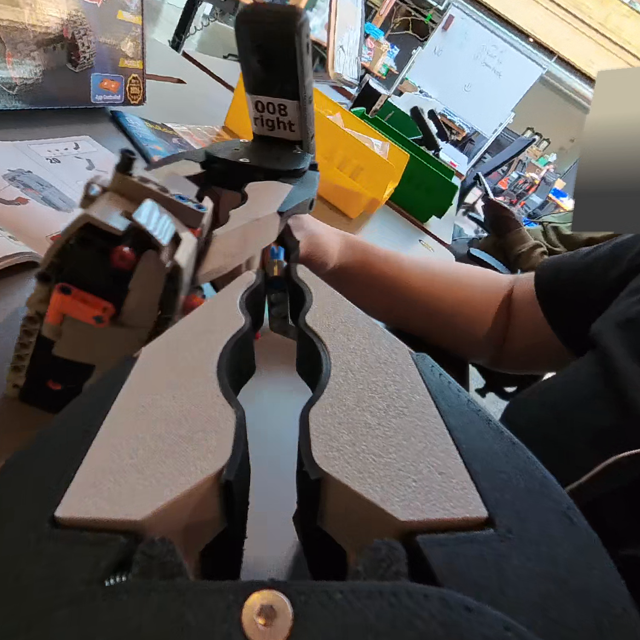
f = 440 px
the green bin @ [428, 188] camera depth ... 95.7 cm.
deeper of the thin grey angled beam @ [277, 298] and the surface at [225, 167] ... The surface at [225, 167].
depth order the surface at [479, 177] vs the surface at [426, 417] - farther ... The surface at [479, 177].
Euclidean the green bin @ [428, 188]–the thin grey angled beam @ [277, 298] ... 89.3 cm.
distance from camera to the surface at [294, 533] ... 23.9 cm.
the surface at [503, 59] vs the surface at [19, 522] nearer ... The surface at [19, 522].
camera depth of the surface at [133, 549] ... 6.0 cm.
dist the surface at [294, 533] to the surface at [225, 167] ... 22.1 cm.
